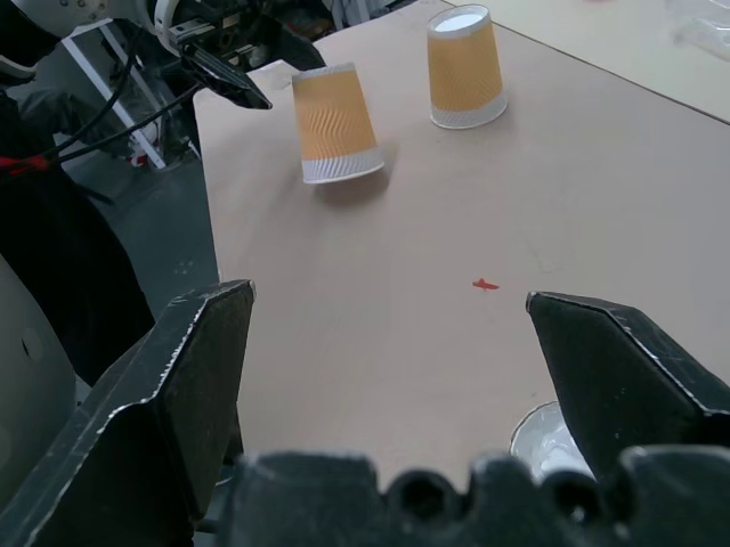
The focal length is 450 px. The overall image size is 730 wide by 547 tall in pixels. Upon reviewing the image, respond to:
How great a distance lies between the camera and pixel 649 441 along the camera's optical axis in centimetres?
6.5

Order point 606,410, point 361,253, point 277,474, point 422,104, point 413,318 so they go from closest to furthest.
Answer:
point 277,474, point 606,410, point 413,318, point 361,253, point 422,104

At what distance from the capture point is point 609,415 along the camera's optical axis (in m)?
0.074

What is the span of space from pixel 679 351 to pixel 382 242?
284 mm

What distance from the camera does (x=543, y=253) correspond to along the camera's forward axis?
29.5cm

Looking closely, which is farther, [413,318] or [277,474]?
[413,318]

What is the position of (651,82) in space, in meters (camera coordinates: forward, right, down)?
(0.393, 0.255, -0.165)

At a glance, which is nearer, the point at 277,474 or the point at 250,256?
the point at 277,474

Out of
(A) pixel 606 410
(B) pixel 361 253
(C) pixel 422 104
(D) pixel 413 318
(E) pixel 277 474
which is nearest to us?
(E) pixel 277 474

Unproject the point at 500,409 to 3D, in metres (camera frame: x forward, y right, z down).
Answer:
(0.233, 0.072, 0.072)

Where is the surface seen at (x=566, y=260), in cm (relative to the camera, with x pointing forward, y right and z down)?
(28.6, 13.0, -0.7)

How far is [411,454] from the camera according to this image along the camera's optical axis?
0.754 ft

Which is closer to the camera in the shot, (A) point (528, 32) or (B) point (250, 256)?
(B) point (250, 256)

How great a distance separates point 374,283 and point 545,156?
0.583 feet

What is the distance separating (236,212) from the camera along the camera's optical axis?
0.433m

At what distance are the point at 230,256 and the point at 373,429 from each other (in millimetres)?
209

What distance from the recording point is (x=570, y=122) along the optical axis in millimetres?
386

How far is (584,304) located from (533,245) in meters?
0.235

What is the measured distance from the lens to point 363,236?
358 millimetres

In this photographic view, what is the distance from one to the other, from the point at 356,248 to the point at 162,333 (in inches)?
11.22

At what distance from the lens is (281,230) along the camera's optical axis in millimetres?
393

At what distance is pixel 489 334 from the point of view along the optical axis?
0.868ft

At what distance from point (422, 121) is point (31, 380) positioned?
0.387 metres
